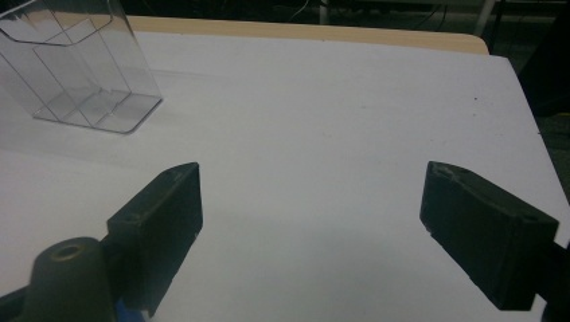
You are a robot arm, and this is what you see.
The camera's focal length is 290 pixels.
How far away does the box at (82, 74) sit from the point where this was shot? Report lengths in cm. 21.7 centimeters
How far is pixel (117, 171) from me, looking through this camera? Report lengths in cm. 23.7 centimeters
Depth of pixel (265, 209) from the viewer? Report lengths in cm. 20.1 centimeters
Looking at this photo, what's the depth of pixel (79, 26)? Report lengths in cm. 25.0 centimeters
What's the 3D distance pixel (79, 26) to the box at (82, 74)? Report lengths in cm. 6.6 centimeters
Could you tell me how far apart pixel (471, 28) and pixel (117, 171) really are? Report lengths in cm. 188.6 centimeters
